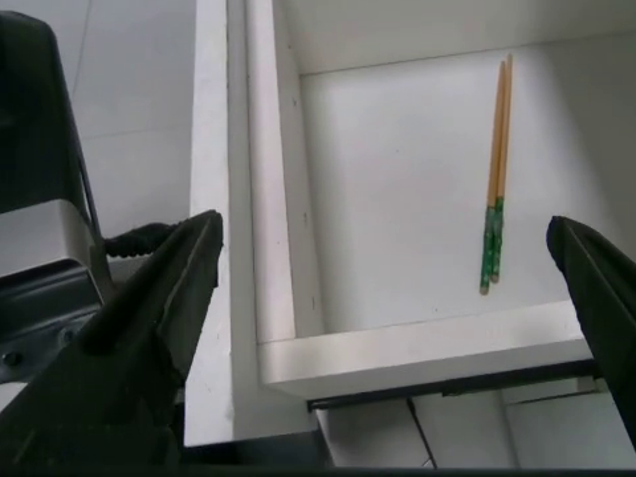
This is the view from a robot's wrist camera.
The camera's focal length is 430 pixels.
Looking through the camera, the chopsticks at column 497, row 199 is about 36.0 cm away.
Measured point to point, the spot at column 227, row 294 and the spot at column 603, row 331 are 14.0 cm apart.
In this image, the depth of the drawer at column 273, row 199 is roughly 24.4 cm.
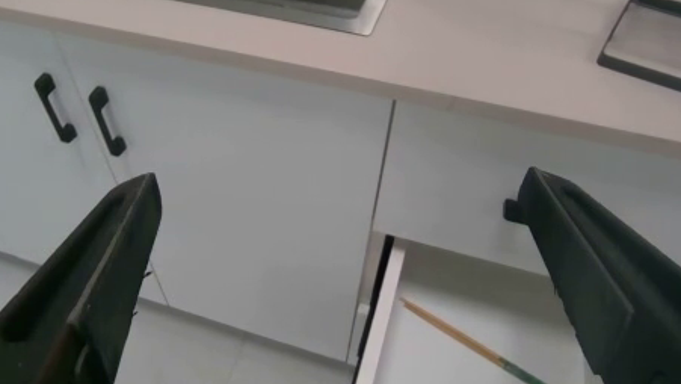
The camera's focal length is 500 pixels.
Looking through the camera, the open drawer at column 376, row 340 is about 58.7 cm away.
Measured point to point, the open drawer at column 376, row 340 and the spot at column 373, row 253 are 14.4 cm apart.
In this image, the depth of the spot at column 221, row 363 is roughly 105.2 cm.
